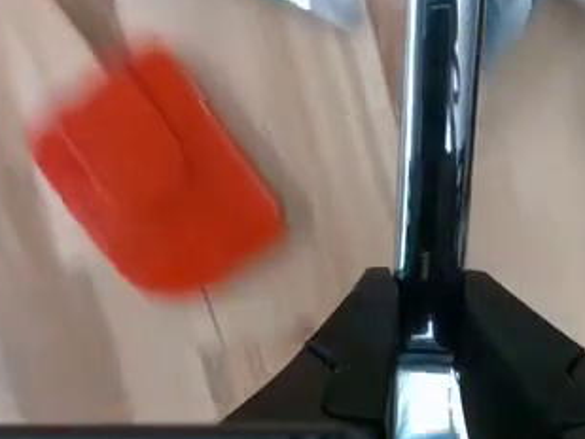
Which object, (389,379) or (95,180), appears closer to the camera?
(389,379)

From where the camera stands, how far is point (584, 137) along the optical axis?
20.8 centimetres

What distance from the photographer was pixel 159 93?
0.757 ft

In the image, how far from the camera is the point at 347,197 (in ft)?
0.741

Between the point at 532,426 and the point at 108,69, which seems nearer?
the point at 532,426

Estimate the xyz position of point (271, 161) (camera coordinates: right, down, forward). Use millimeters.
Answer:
(-7, -22, 231)

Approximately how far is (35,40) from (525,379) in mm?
228

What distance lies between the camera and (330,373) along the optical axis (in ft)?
0.227

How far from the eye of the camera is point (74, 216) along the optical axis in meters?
0.241

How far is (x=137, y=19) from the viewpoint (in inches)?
9.38

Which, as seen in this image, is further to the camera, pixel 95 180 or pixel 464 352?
pixel 95 180

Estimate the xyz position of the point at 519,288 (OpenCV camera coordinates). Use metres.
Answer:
(0.083, 0.025, 0.215)

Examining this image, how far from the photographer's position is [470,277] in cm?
9.9

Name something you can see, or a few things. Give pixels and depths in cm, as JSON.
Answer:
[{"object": "silver metal utensil", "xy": [426, 86], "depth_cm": 9.0}]

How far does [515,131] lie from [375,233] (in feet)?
0.207

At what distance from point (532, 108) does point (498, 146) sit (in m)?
0.018

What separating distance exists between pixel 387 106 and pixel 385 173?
0.96 inches

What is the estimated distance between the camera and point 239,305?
0.771 feet
